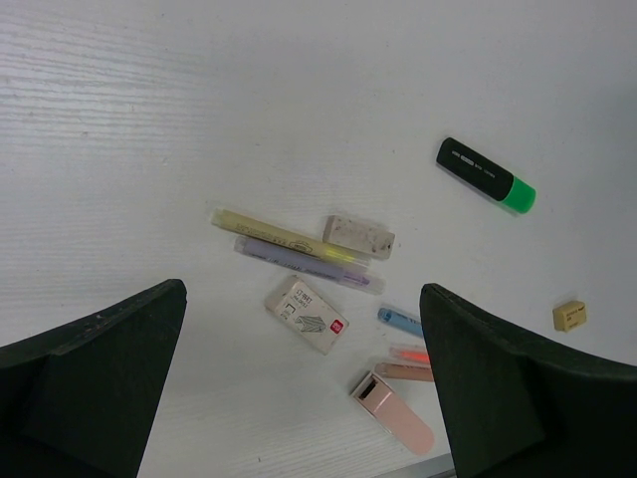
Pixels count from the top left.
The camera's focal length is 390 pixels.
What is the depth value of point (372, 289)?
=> Approximately 11.8 inches
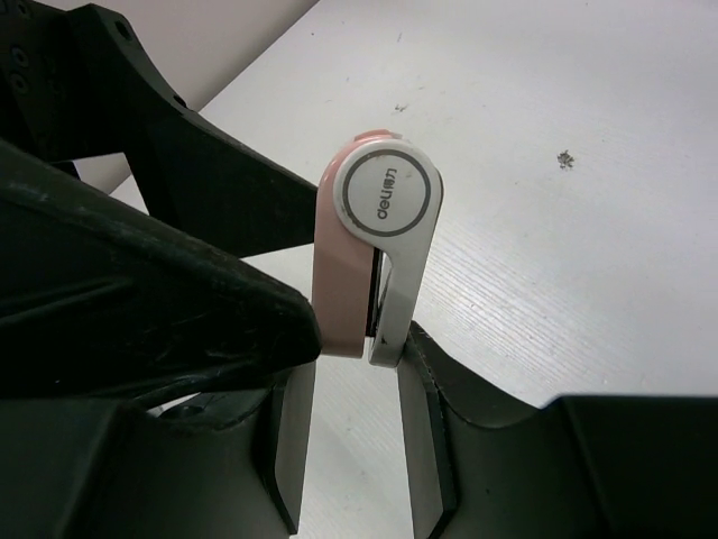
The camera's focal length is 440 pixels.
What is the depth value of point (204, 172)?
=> Approximately 6.4 inches
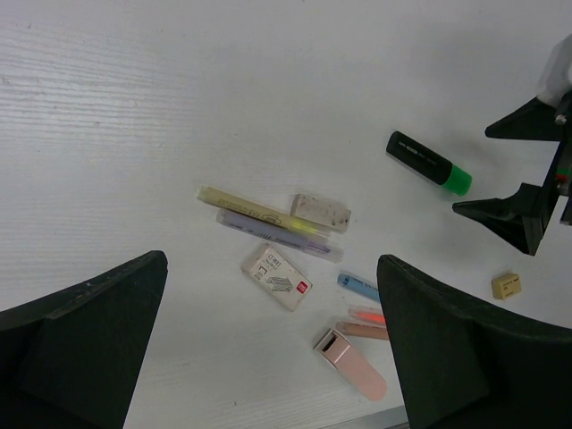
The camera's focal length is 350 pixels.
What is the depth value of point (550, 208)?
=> Approximately 9.5 inches
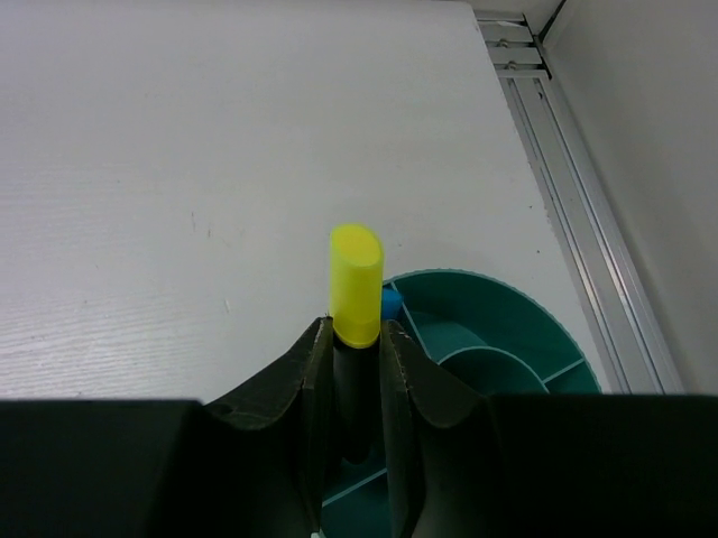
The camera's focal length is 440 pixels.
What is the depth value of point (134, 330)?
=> Approximately 10.6 inches
